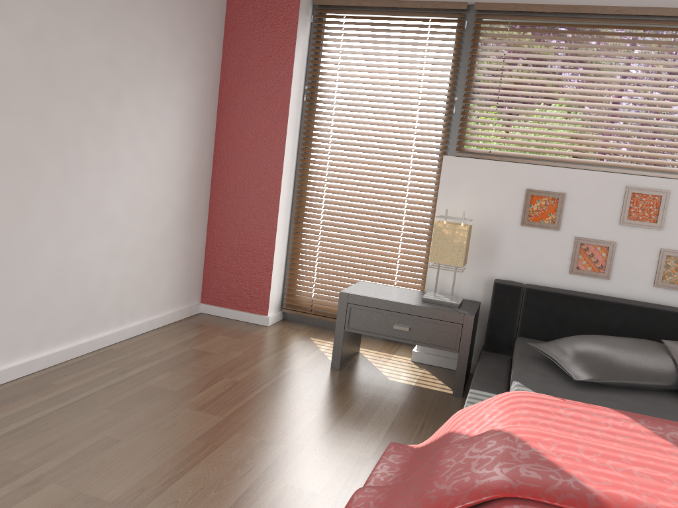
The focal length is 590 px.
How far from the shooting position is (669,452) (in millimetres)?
1731

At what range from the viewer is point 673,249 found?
9.78ft

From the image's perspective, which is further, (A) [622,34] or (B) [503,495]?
(A) [622,34]

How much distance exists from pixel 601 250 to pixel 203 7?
264cm

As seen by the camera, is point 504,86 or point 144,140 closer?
point 144,140

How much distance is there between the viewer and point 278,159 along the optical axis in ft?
12.1

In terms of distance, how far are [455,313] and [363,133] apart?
1.38 m

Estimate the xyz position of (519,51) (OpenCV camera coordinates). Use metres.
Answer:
(1.05, -1.18, 3.43)

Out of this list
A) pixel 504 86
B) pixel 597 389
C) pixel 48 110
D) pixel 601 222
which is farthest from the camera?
pixel 504 86

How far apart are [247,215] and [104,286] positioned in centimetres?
108

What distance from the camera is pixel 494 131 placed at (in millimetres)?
3513

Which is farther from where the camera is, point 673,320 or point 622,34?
point 622,34

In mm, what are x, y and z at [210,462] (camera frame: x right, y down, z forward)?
(-443, 720, 2030)

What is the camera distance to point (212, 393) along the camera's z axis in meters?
2.62

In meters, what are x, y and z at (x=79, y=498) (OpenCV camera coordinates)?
(-0.77, 0.72, 1.73)

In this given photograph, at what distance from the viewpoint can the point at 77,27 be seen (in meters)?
2.57

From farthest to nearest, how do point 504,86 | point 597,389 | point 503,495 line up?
point 504,86 → point 597,389 → point 503,495

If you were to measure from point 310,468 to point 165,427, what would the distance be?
599 millimetres

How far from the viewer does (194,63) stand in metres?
3.47

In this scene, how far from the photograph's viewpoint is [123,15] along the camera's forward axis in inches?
112

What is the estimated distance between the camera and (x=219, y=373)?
2877 millimetres

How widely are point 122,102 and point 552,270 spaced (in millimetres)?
2398

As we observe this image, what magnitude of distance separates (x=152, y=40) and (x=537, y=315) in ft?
8.08
